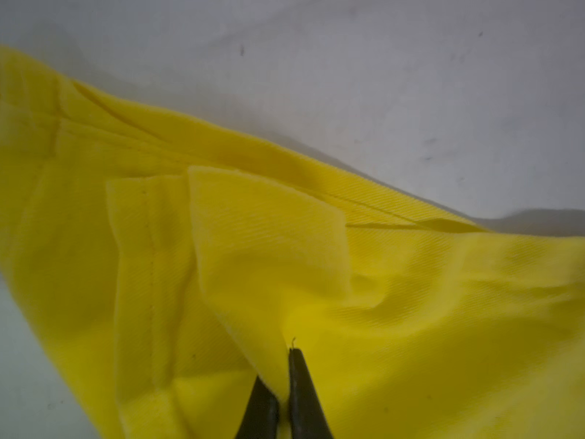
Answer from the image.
- Up or down relative to the camera picture to get the arm pointing at the yellow cloth located at x=182, y=246?
- Up
- Tool tip moves 46 millimetres along its heading. Still short of the yellow cloth located at x=182, y=246 afterwards? Yes or no?
- No
- You're trying to reach the yellow cloth located at x=182, y=246. Move left or right?
- Left
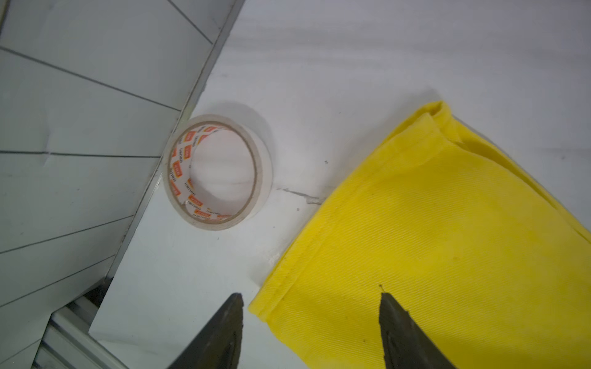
- Tool tip moves 50 millimetres along its heading. Still short of the cloth located at x=440, y=226 afterwards? Yes or no?
- Yes
- You're trying to reach the cloth located at x=440, y=226. Move left or right?
- Right
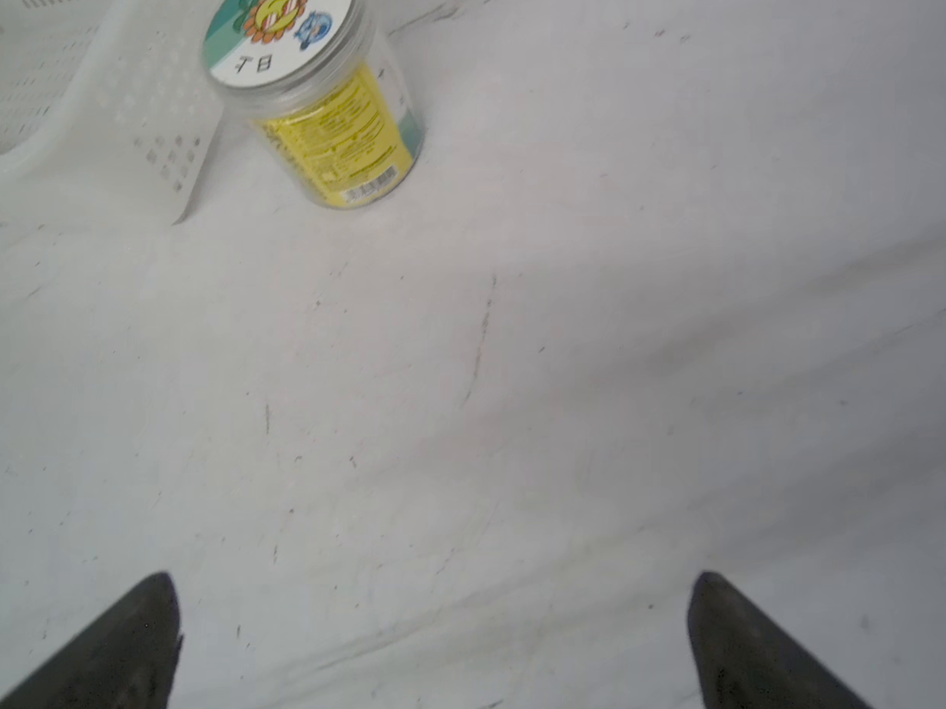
- Tool tip moves 95 millimetres along its heading. Still short of the yellow label located at x=342, y=146 afterwards? Yes or no?
- Yes
- You're trying to reach the yellow label located at x=342, y=146. Move left or right?
- Left
